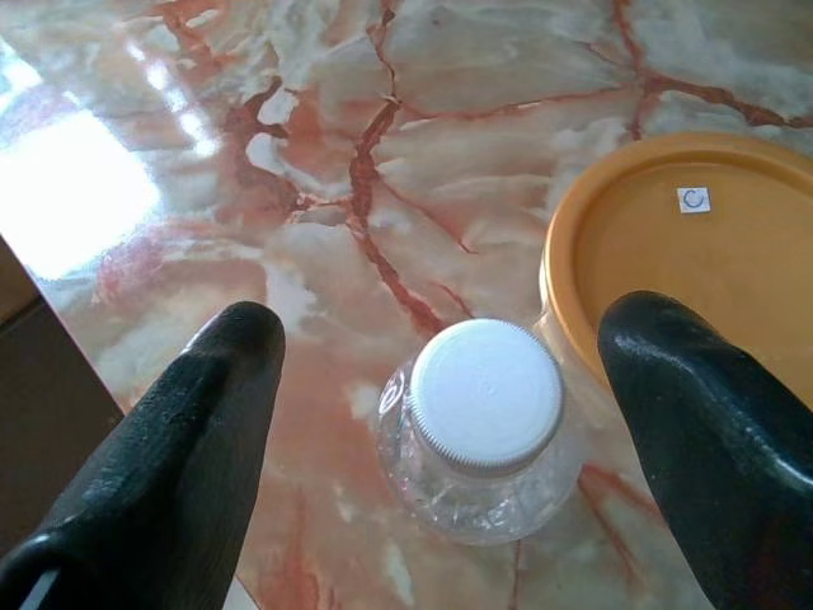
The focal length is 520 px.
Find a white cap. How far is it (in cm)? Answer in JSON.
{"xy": [487, 381], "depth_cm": 9.1}
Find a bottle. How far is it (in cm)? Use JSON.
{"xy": [480, 447], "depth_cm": 8.5}
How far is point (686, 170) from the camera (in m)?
0.200
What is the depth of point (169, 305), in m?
0.259
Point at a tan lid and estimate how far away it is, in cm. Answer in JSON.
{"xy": [727, 248], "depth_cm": 19.0}
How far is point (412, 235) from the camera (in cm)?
26.4
